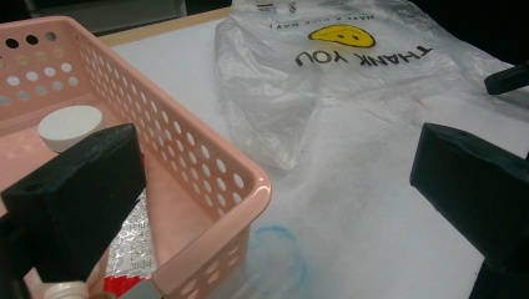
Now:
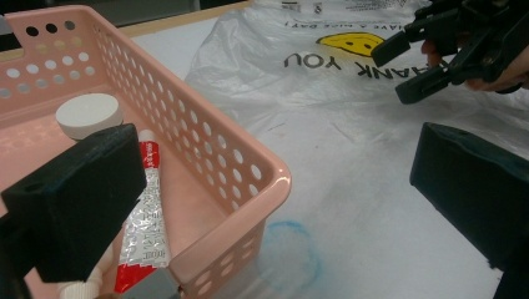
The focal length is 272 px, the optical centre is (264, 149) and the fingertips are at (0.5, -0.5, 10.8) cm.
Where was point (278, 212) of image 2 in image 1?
[263, 218]
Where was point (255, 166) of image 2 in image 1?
[237, 175]
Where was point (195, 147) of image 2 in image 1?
[180, 157]
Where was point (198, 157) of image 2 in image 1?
[184, 166]
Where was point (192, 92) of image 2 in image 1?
[173, 103]
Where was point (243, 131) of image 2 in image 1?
[225, 141]
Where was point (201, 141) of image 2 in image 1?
[185, 151]
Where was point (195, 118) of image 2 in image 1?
[178, 129]
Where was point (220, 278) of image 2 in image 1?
[207, 285]
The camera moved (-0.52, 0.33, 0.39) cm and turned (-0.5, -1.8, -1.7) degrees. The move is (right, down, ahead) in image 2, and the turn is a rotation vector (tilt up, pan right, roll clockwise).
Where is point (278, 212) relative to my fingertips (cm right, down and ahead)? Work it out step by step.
Same point in image 1: (263, 218)
Lens distortion: small
Corrected for the turn = (263, 218) rotated by (0.5, 1.8, 1.7) degrees = (270, 216)
Parallax in x = 270 - 278 = -8 px, too small to triangulate
Depth by eye ≈ 20.7 cm
Right of the camera = (x - centre x) × depth / focal length = (278 - 264) × 20.7 / 272 = 1.1 cm
Down from the camera = (y - centre y) × depth / focal length = (212 - 149) × 20.7 / 272 = 4.8 cm
From the fingertips = (right, down, depth) - fingertips = (1.1, 4.8, 20.7) - (0.5, -0.5, 10.8) = (0.6, 5.3, 9.9) cm
If I closed now, would that point be between the fingertips? no
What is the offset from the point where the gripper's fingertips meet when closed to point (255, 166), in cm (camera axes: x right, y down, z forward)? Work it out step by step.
Same point in image 1: (237, 175)
Lens distortion: small
Corrected for the turn = (237, 175) rotated by (0.5, 1.8, 1.7) degrees = (245, 172)
Parallax in x = 245 - 255 = -10 px
Pixels from centre = 245 - 264 = -19 px
Depth = (focal length × move right - pixels from centre × move ahead) / parallax = (272 × (-0.52) - (-19) × 0.39) / (-10) = (-141.44 - (-7.41)) / (-10) = -134.03 / (-10) = 13.4 cm
Right of the camera = (x - centre x) × depth / focal length = (255 - 264) × 13.4 / 272 = -0.4 cm
Down from the camera = (y - centre y) × depth / focal length = (166 - 149) × 13.4 / 272 = 0.8 cm
From the fingertips = (right, down, depth) - fingertips = (-0.4, 0.8, 13.4) - (0.5, -0.5, 10.8) = (-0.9, 1.3, 2.6) cm
If I closed now, would that point be between the fingertips? no
